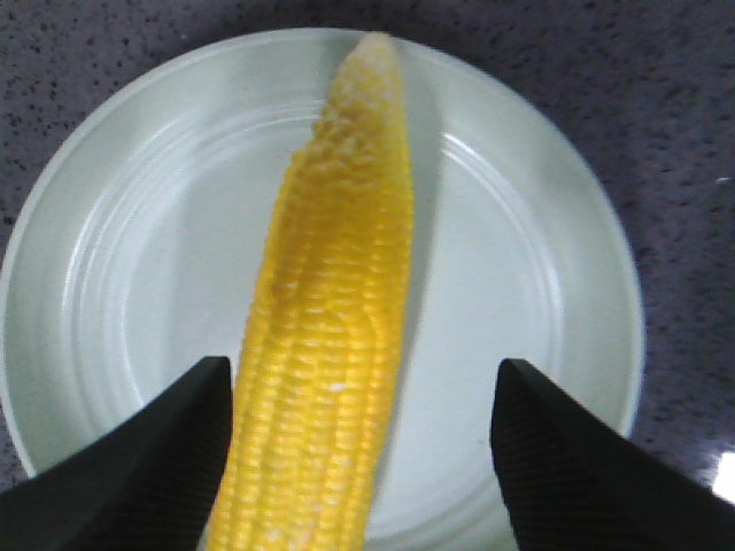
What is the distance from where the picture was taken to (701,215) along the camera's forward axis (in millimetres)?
182

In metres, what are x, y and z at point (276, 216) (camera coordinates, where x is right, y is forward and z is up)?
(-0.023, 0.147, 0.011)

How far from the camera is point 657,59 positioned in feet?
0.577

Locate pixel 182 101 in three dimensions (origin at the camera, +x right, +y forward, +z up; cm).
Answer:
(-5.4, 16.7, 4.5)

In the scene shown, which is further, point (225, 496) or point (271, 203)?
point (271, 203)

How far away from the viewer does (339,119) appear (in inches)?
5.48

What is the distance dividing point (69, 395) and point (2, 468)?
0.055 metres

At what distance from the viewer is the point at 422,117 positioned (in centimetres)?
17.1

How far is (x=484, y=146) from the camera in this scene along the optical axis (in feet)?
0.565

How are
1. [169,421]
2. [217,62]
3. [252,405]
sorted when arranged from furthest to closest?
[217,62]
[252,405]
[169,421]

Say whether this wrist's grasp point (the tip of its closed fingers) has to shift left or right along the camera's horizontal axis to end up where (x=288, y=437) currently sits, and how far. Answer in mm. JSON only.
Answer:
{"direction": "left", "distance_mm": 19}

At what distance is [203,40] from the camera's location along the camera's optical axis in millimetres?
182

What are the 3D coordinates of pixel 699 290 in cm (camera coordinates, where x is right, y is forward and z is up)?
(10.8, 18.5, -1.1)

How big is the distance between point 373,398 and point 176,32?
0.429ft

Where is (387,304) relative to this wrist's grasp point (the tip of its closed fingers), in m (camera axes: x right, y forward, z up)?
(0.005, 0.019, 0.018)

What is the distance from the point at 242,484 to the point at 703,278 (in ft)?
0.505

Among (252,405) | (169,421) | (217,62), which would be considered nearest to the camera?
(169,421)

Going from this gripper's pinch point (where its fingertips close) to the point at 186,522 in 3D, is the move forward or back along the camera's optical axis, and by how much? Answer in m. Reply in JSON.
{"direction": "back", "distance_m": 0.029}

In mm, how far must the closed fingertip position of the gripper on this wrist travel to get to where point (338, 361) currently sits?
19

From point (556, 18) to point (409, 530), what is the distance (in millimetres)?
174

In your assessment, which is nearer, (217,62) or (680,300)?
(217,62)

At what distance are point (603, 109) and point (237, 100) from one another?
11.3 centimetres

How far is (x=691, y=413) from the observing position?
19.2cm

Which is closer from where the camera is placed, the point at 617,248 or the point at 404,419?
the point at 617,248

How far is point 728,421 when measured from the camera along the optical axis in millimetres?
192

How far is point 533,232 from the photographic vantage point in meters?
0.177
